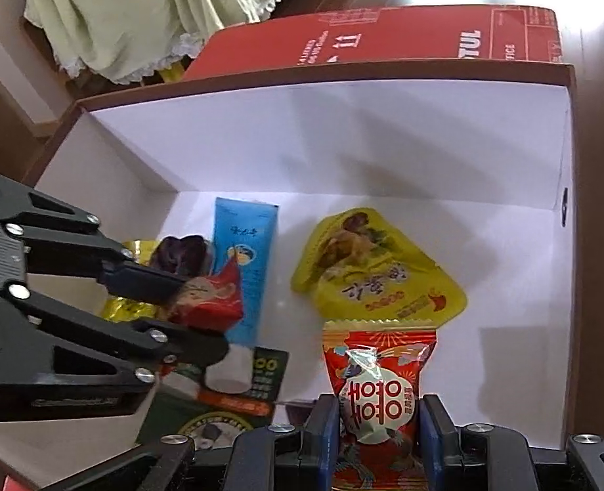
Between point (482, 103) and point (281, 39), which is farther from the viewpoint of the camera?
point (281, 39)

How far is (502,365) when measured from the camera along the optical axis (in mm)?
249

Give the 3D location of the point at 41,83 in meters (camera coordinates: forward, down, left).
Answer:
(1.741, -0.675, 1.085)

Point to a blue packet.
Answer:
(244, 262)

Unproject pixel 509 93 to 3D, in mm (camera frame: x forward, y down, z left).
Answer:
(224, -79, -102)

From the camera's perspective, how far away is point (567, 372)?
139 mm

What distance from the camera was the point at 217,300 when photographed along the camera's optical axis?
220 millimetres

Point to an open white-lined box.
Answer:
[566,202]

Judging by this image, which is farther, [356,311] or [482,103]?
[356,311]

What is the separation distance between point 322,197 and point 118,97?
6.63 inches

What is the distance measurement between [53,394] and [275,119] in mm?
214

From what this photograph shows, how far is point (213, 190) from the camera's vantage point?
0.401 metres

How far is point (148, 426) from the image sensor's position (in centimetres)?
29.7

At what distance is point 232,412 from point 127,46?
154.1cm

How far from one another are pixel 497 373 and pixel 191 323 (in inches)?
6.45

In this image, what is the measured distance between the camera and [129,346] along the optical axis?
18.1 cm

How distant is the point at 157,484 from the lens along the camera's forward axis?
0.073 metres

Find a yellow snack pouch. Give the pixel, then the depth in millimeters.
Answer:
[375,274], 292 millimeters

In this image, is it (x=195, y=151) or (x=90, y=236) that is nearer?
(x=90, y=236)

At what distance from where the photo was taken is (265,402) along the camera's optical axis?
285 mm
